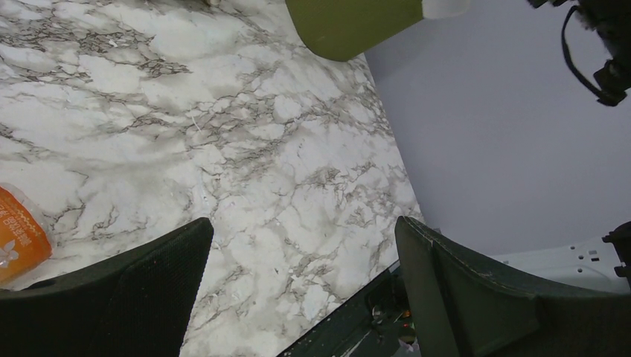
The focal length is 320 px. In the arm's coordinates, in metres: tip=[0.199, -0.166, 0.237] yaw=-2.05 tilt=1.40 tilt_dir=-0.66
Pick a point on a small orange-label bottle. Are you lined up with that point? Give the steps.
Small orange-label bottle: pixel (18, 234)
Going straight down, the gripper lands at: (125, 279)
Gap right in the image ~ -0.086 m
Gap up in the image ~ 0.011 m
Image right, in the arm's axes = (cos(yaw), sin(yaw)) = (cos(-2.05), sin(-2.05)) = (-0.461, -0.887)
Image up, in the arm's axes = (-sin(yaw), cos(yaw)) = (0.887, -0.461)
Move = gap right * image right + gap up * image up = -0.086 * (-0.461, -0.887) + 0.011 * (0.887, -0.461) = (0.049, 0.071) m
Target = tip + move = (0.199, -0.166) + (0.049, 0.071) = (0.248, -0.095) m
Length of the move = sqrt(0.049**2 + 0.071**2) = 0.086 m
Lined up (within 0.02 m)? 0.086 >= 0.02, so no
